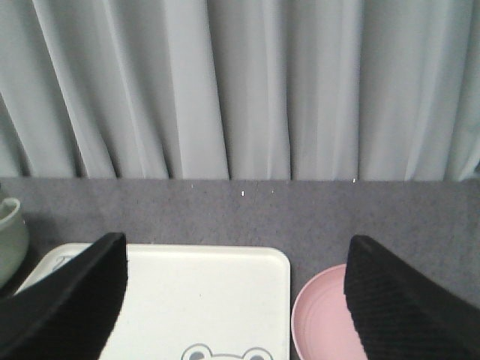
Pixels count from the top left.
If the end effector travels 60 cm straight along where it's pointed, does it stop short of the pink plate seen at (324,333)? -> No
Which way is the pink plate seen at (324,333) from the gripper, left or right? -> right
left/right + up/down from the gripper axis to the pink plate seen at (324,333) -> 10.5 cm to the right; 27.2 cm down
